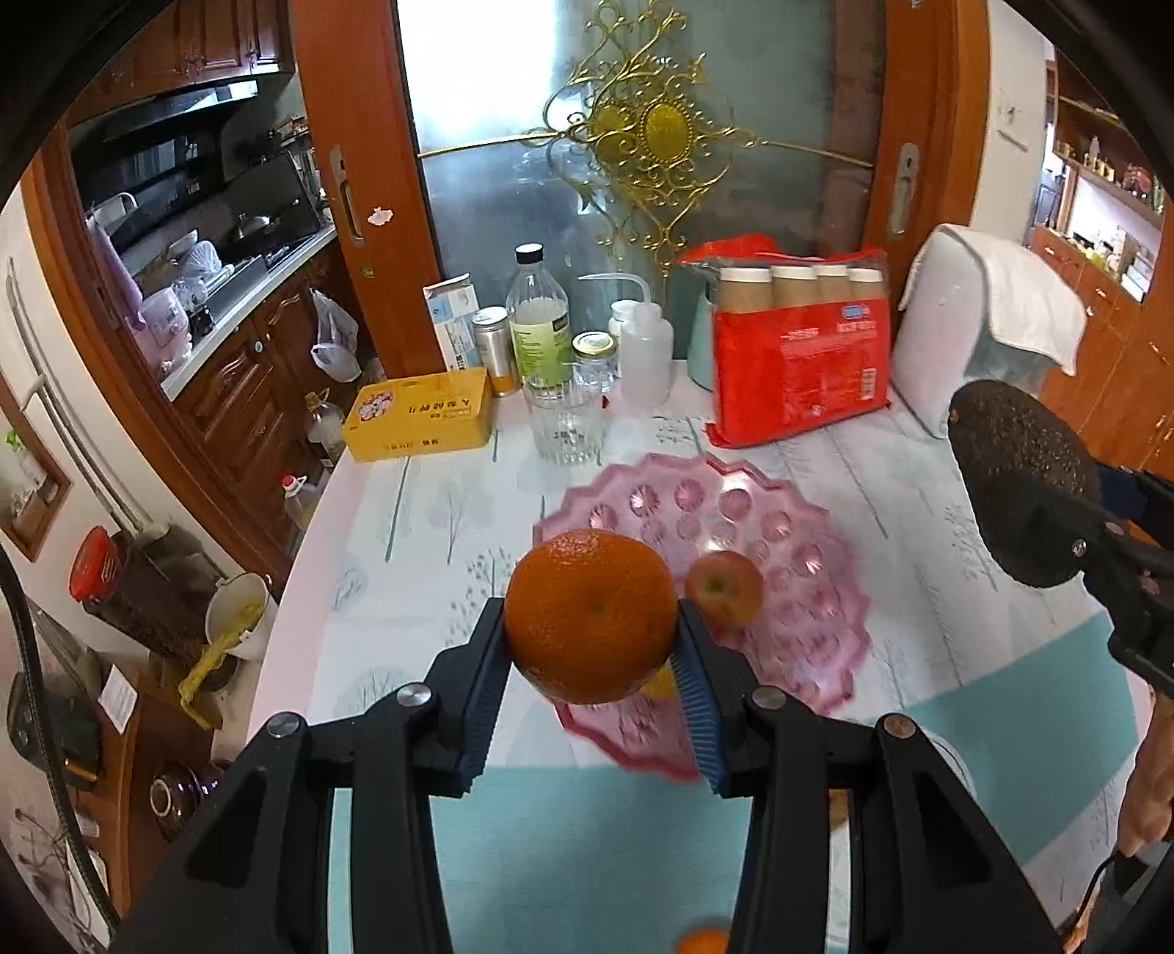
the orange physical width: 0.041 meters.
more remote of the worktop and the pink plate: The worktop.
